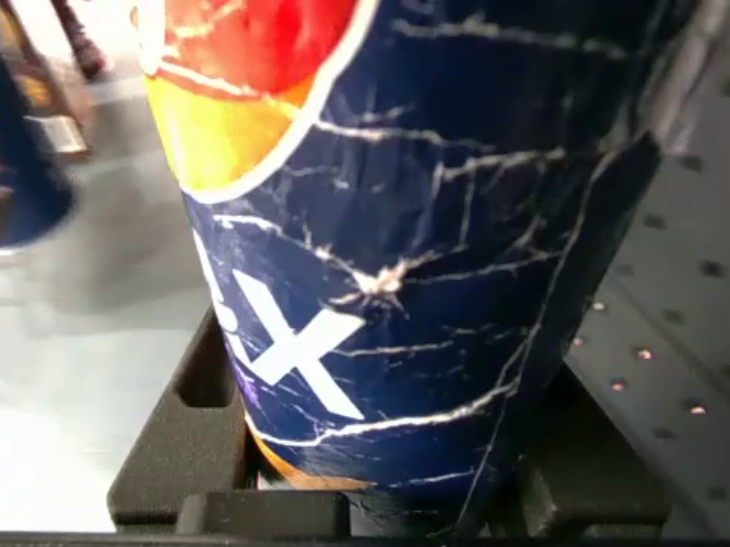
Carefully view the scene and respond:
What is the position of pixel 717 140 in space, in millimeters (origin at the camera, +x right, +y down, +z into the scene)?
(109, -41, 162)

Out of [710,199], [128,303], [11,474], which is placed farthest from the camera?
[128,303]

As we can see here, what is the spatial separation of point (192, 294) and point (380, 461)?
0.770 ft

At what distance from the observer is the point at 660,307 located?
19.9 centimetres

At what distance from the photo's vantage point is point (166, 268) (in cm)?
29.4

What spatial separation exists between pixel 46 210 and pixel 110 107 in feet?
0.74

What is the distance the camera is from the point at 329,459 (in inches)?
2.82

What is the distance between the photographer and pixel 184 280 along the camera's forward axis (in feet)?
0.94

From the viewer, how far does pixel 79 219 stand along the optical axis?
32.2 cm

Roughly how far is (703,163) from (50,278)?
326mm

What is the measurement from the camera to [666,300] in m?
0.20

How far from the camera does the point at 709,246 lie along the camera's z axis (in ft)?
0.57

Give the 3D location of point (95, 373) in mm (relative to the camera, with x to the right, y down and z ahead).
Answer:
(-140, 52, 246)

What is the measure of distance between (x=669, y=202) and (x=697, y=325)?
0.04 metres

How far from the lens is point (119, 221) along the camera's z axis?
1.054ft

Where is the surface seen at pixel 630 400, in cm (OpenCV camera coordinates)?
(11.6, 5.6, 22.7)

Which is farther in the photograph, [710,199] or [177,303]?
[177,303]

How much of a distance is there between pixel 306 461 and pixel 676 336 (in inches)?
6.95

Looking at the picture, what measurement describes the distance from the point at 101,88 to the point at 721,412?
19.48 inches

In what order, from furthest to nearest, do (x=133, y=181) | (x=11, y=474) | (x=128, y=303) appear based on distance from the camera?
(x=133, y=181)
(x=128, y=303)
(x=11, y=474)

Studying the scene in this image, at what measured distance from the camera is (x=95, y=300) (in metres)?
0.28

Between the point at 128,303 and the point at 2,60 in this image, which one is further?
the point at 128,303
